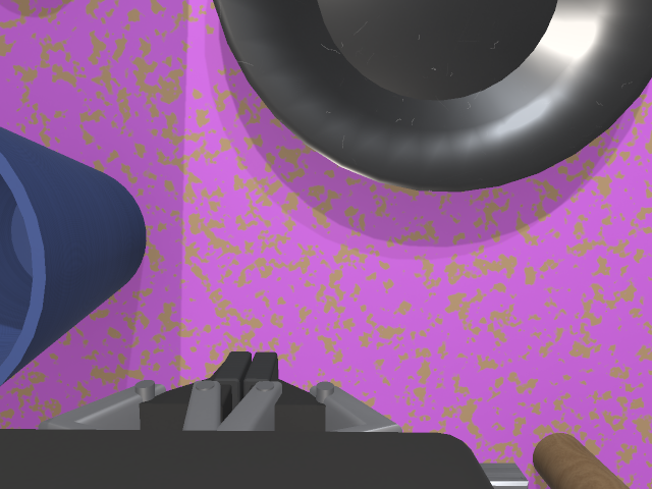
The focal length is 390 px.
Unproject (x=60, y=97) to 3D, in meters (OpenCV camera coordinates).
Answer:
(-0.112, -0.062, 0.165)

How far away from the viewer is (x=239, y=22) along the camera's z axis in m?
0.143

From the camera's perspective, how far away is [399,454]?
0.209ft

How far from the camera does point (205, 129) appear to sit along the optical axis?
0.167 metres

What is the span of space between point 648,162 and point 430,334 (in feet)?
0.394

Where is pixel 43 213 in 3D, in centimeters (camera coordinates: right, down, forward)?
(-6.8, -0.7, 9.4)

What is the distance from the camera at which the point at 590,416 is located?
181 mm

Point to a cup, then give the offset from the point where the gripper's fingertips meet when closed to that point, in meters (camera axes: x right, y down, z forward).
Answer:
(66, 246), offset (-0.044, -0.042, -0.024)

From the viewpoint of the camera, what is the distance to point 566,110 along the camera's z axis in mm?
151

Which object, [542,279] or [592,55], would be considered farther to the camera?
[542,279]

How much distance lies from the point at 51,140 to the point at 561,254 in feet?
0.744

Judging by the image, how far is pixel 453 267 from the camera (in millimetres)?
173

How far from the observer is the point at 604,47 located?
0.151m

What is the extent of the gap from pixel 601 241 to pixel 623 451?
10.0 centimetres

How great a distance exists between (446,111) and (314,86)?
0.055 m

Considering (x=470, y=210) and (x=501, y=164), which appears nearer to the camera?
(x=501, y=164)

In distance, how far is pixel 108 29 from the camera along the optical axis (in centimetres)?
16.2
